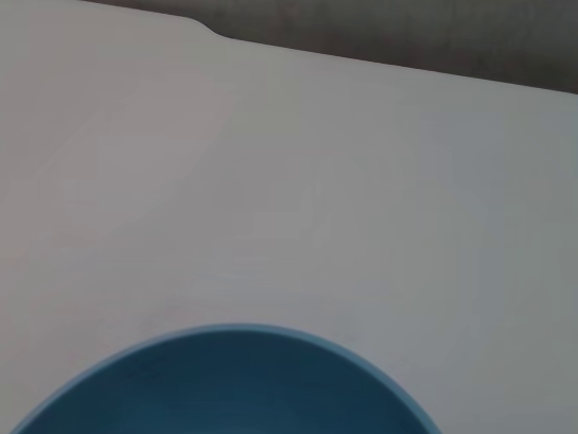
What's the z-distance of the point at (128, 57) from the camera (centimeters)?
roughly 55.6 cm
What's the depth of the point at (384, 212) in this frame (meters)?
roughly 0.390 m
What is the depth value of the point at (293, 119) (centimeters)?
roughly 47.4 cm
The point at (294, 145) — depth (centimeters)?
roughly 44.8 cm
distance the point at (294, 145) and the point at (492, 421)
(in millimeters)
roughly 234 mm
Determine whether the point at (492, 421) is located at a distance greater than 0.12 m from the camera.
yes
